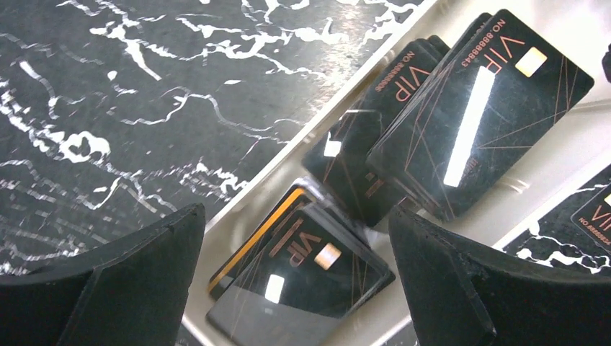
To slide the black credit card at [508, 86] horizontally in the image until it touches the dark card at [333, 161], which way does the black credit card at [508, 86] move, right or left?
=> left
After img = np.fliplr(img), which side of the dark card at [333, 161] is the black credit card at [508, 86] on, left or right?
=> left
